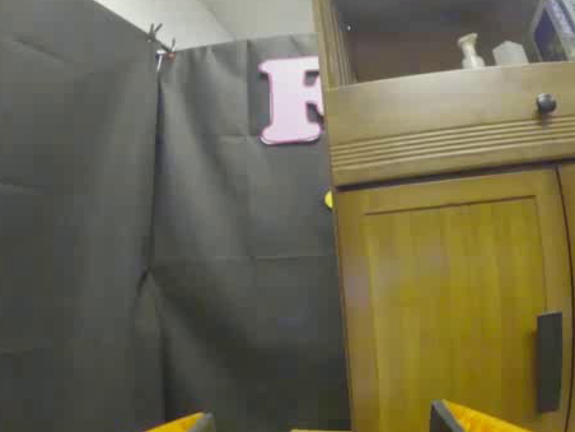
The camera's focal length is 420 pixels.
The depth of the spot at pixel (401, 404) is three hundred sixty-eight millimetres.
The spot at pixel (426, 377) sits three hundred sixty-seven millimetres from the camera.
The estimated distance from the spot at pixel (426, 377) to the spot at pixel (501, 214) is two hundred two millimetres.
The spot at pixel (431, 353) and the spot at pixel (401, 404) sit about seventy-one millimetres from each other.
